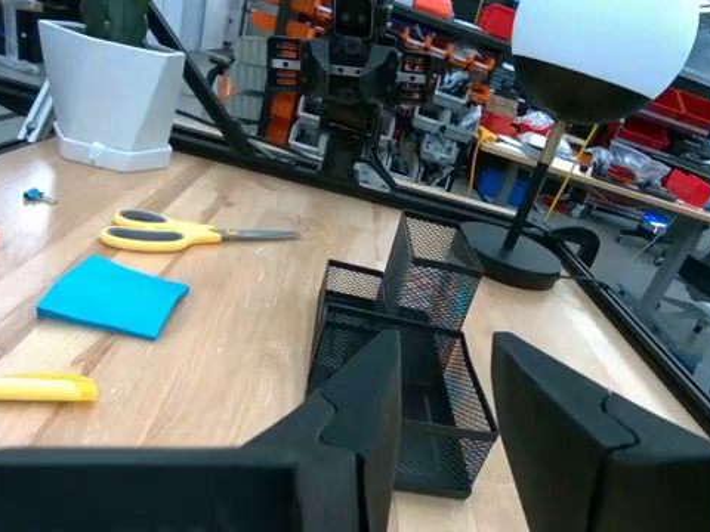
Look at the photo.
**Question:** Of the point at 406,191 and the point at 92,114, is the latter farther from the camera?
**Answer:** No

**Question:** camera to the point at 656,186 distance pls
(in inches) Round it.
**Answer:** About 98 inches

**Question:** Assess if the point at 367,497 is at a larger distance from the camera than the point at 170,237.
**Answer:** No

**Question:** What's the distance to the point at 521,352 from the camera position (inches)? Round it.
**Answer:** About 3 inches

**Question:** Give the depth of the point at 703,395 relative to the camera. (in inches) Round it.
**Answer:** About 17 inches

**Question:** The point at 92,114 is how far from the point at 406,191 (inches)? Round it.
**Answer:** About 17 inches

